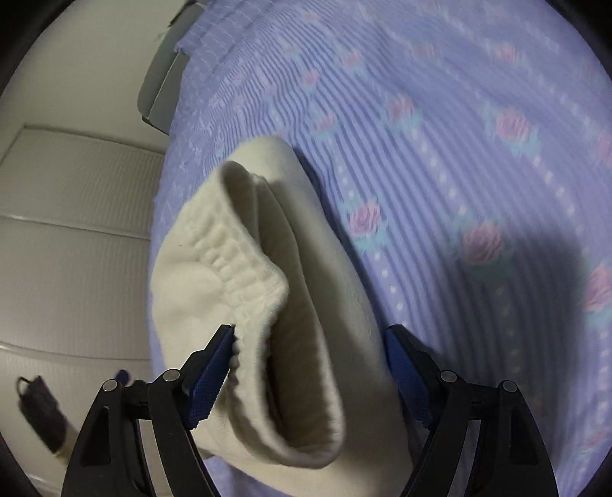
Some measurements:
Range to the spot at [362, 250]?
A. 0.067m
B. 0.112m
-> B. 0.112m
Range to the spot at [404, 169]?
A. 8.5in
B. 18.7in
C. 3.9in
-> C. 3.9in
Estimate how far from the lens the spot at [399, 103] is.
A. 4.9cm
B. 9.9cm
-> B. 9.9cm
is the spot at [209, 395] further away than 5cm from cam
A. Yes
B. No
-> A. Yes
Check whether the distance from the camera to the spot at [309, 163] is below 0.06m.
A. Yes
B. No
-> B. No
